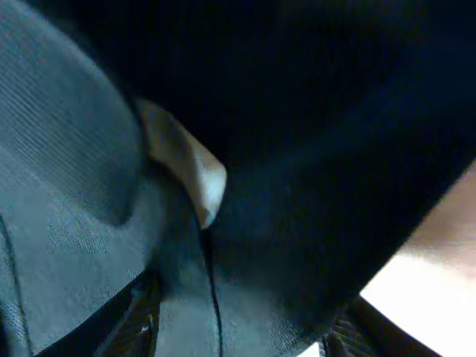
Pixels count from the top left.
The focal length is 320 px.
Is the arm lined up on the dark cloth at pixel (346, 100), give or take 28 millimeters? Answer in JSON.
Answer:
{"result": false}
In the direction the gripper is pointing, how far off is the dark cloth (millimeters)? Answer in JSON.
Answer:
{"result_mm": 8}
